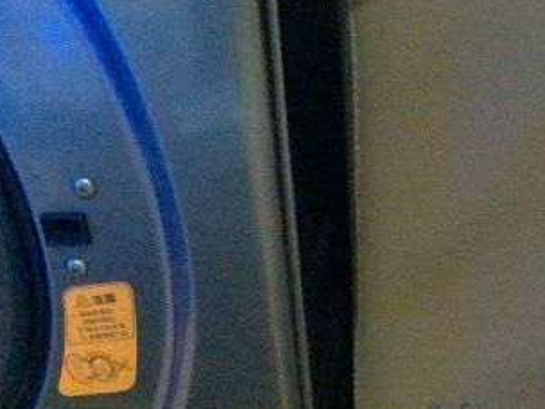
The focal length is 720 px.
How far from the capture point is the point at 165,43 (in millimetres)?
261

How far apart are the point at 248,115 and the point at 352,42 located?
0.05 m

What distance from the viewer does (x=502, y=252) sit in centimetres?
30.4

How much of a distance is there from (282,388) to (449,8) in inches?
7.13

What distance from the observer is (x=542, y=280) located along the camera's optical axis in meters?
0.31

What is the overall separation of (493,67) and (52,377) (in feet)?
0.80

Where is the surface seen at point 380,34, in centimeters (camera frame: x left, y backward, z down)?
(-4.1, -27.1, -6.4)

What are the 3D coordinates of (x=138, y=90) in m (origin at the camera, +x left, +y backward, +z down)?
(0.047, -0.271, -0.041)

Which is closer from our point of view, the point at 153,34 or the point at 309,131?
the point at 153,34

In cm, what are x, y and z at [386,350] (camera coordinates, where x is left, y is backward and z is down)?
(-5.6, -34.4, 7.2)

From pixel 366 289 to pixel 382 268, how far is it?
0.049 feet

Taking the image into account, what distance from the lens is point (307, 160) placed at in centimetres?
30.9

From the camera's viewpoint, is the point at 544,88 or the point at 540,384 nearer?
the point at 544,88

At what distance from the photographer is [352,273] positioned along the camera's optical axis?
338 mm

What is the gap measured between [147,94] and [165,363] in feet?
0.42

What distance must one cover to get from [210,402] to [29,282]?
0.10 metres

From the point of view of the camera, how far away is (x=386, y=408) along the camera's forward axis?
36.2cm

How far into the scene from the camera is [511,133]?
27.8 cm

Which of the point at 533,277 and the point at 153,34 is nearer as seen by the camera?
the point at 153,34

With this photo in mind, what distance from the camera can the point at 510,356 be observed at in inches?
13.00

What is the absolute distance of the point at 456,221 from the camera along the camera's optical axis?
0.30 meters
